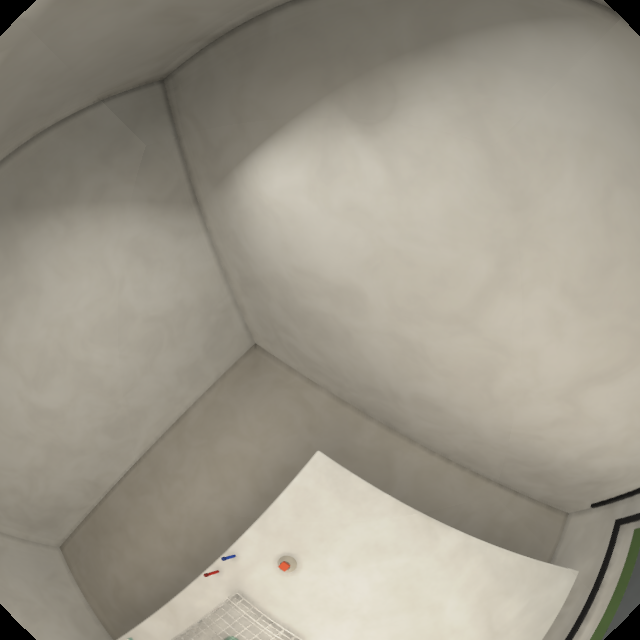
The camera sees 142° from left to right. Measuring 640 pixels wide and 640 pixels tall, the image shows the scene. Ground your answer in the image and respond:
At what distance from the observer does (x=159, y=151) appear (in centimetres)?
120.4

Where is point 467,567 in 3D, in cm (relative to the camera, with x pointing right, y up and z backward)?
(78.5, -131.8, -74.6)

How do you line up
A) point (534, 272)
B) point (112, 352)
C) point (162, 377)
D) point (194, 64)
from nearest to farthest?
point (534, 272), point (194, 64), point (112, 352), point (162, 377)

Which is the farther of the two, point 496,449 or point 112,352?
point 112,352

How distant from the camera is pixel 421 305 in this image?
103.2 cm

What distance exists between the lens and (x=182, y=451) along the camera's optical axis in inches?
80.33

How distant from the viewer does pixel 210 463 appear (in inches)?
77.35

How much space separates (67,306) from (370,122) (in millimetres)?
1926

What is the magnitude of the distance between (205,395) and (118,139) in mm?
2430

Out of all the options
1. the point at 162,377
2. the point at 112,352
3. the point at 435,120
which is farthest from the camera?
the point at 162,377

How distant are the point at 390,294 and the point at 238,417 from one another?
1919 millimetres

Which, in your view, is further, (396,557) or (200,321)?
(200,321)

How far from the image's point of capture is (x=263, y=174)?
1.08 metres

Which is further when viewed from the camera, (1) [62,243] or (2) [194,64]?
(1) [62,243]

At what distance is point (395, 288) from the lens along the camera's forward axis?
3.504ft

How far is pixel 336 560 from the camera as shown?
35.96 inches

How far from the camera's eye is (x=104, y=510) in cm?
149.2

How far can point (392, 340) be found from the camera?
1309mm

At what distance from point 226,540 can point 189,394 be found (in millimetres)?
1466

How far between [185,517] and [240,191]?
2603 mm

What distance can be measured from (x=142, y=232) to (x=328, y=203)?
1.31m

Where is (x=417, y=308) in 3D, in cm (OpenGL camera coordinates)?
(42.1, 5.0, -105.8)

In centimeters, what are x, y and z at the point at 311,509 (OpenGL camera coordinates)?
(-4.6, -102.1, -112.8)
